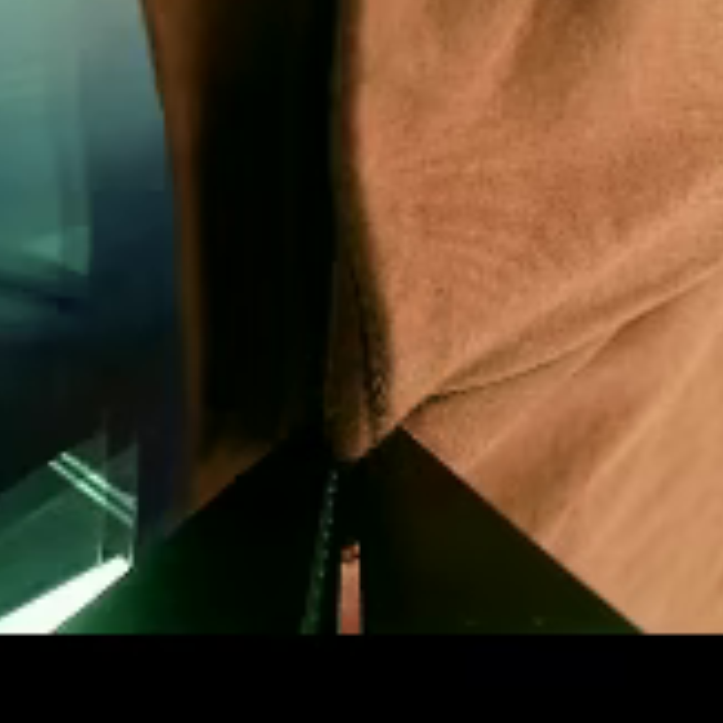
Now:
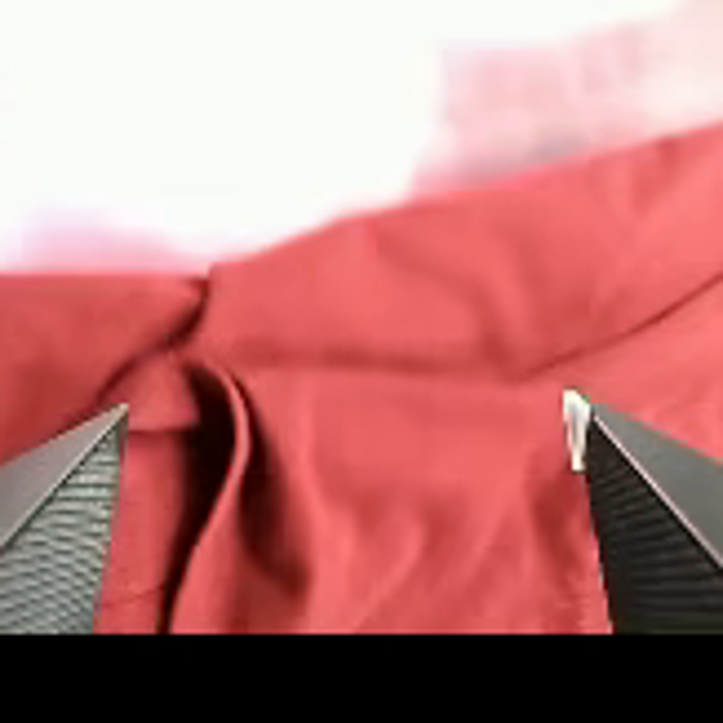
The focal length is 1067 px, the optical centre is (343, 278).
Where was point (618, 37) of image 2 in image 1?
out of view
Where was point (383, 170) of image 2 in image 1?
out of view
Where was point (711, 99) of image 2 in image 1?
out of view
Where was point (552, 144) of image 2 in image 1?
out of view
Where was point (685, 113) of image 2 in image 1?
out of view
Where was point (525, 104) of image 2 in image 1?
out of view
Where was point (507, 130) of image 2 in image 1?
out of view
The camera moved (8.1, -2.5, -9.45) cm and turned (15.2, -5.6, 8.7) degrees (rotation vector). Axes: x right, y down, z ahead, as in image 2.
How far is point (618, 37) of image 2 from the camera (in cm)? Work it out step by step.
Match in image 1: out of view, so can't triangulate
Estimated depth ≈ 41.0 cm
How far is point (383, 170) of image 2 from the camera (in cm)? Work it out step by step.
Match in image 1: out of view, so can't triangulate
Estimated depth ≈ 33.1 cm
